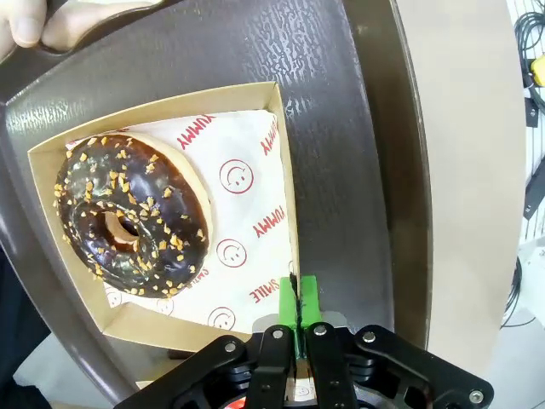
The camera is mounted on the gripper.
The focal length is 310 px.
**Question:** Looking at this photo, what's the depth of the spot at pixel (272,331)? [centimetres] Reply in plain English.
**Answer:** From the lens, the spot at pixel (272,331) is about 10.6 centimetres away.

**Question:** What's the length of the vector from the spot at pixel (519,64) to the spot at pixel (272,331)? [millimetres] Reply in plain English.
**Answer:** Between the spot at pixel (519,64) and the spot at pixel (272,331), the distance is 477 millimetres.

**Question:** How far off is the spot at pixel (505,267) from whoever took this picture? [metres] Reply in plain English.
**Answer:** The spot at pixel (505,267) has a depth from the camera of 0.424 metres.

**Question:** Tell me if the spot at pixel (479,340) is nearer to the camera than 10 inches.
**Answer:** no

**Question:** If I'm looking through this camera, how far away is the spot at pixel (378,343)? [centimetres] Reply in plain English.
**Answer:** Measured from the camera, the spot at pixel (378,343) is 9.4 centimetres away.

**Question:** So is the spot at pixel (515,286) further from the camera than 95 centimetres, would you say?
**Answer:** no

